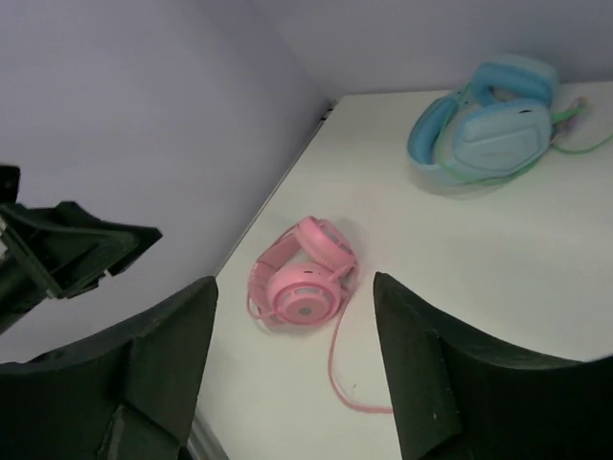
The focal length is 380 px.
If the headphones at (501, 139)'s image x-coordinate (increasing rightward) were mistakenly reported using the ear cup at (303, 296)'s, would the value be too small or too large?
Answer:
too small
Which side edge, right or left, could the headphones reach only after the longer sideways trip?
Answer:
left
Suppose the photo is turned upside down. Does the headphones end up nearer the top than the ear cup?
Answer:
no
